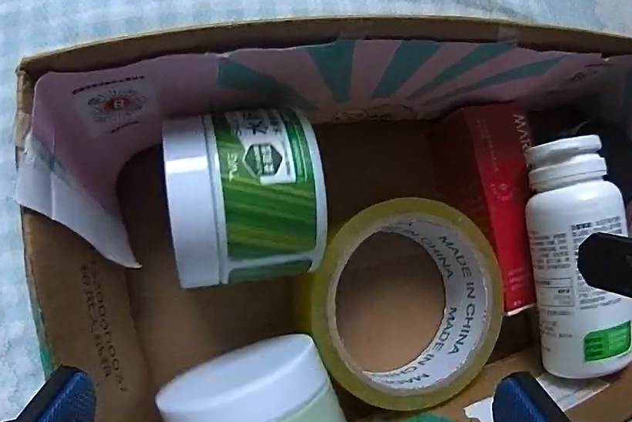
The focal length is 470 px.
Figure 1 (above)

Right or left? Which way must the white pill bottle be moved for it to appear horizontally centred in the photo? left
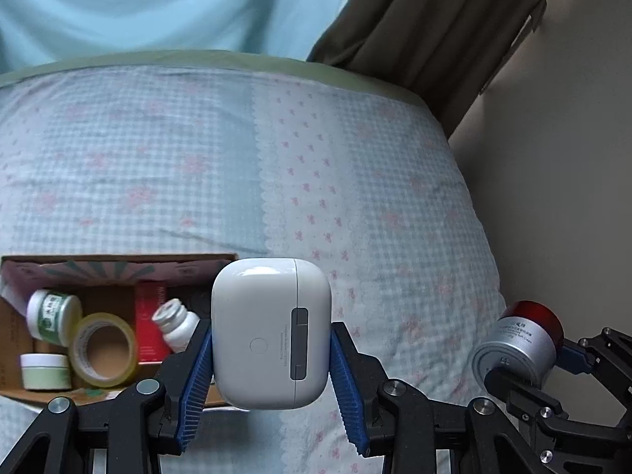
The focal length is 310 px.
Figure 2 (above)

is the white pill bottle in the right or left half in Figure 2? left
